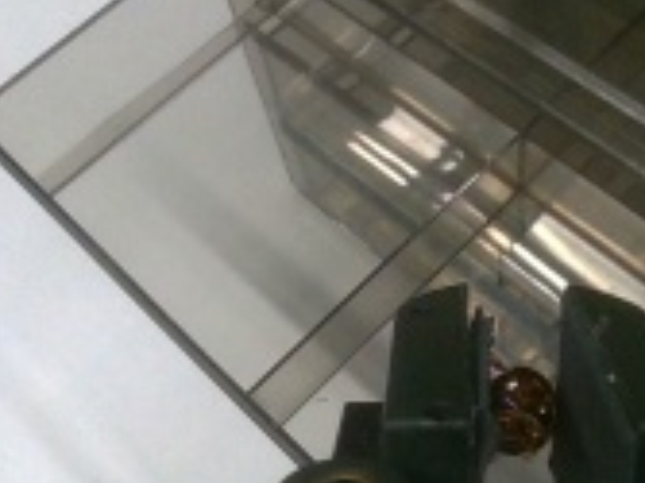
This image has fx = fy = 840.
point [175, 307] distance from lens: 248 mm.
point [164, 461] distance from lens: 224 mm.
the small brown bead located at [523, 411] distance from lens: 104 mm.
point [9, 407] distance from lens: 241 mm.
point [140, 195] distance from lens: 272 mm.
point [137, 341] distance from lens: 244 mm.
